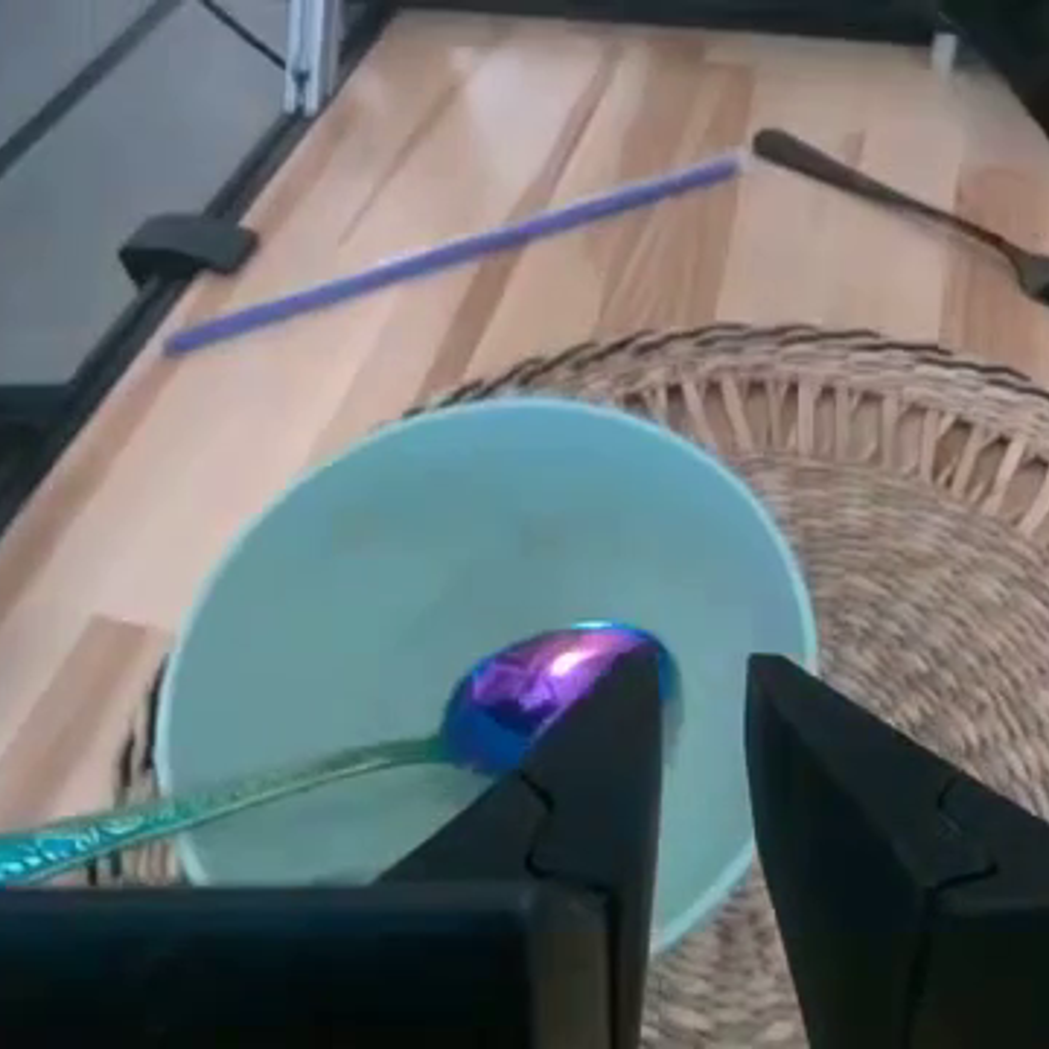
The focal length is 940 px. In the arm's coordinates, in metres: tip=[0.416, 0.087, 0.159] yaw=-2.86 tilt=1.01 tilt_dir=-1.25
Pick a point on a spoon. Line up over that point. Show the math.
Spoon: pixel (528, 694)
Going straight down, the gripper lands at: (695, 907)
Error right in the image ≈ -0.040 m
Error up in the image ≈ 0.065 m
Image right, in the arm's axes = (cos(yaw), sin(yaw)) = (cos(-2.86), sin(-2.86)) = (-0.961, -0.278)
Image up, in the arm's axes = (-sin(yaw), cos(yaw)) = (0.278, -0.961)
Move = error right × image right + error up × image up = -0.040 × (-0.961, -0.278) + 0.065 × (0.278, -0.961) = (0.057, -0.051) m
Target = tip + move = (0.416, 0.087) + (0.057, -0.051) = (0.473, 0.036) m
Length of the move = √(0.057² + (-0.051)²) = 0.076 m
Lined up already (within 0.02 m)? 0.076 ≥ 0.02, so no
